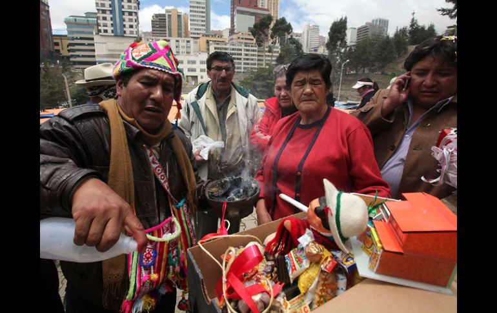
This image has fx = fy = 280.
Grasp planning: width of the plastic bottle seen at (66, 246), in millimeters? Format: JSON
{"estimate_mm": 98}
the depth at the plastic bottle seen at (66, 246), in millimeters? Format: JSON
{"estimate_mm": 660}
